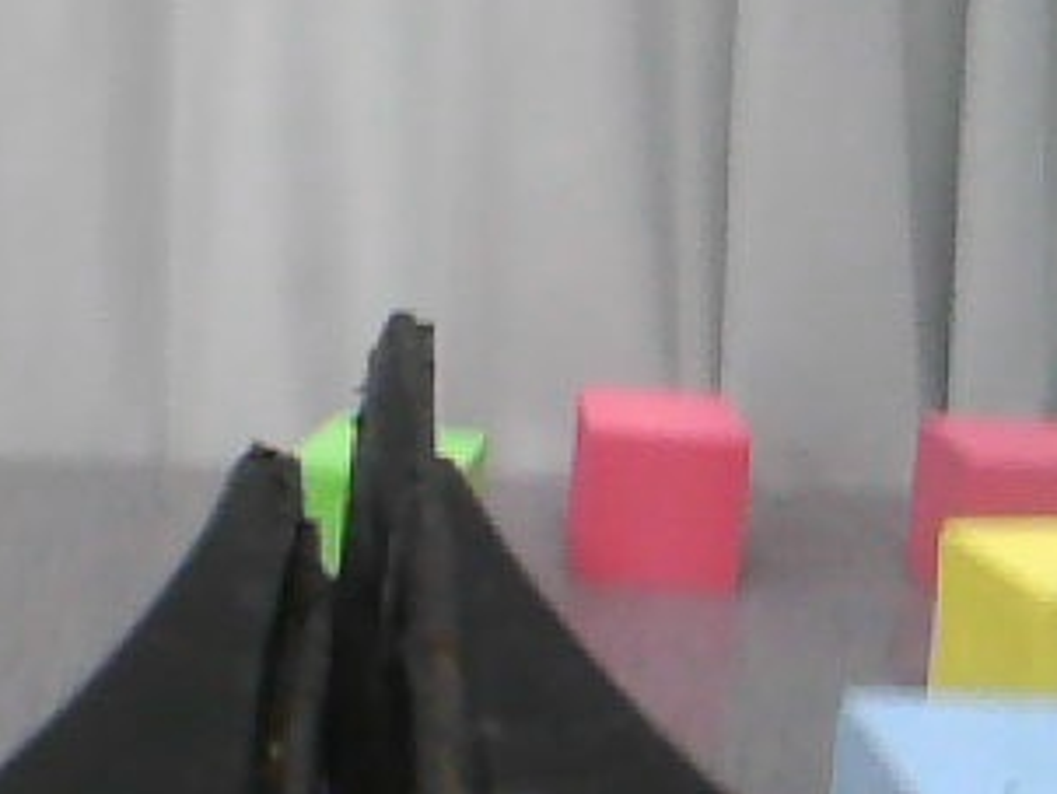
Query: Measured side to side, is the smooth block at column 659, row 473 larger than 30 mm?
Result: Yes
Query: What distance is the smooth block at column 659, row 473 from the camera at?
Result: Close to 0.66 m.
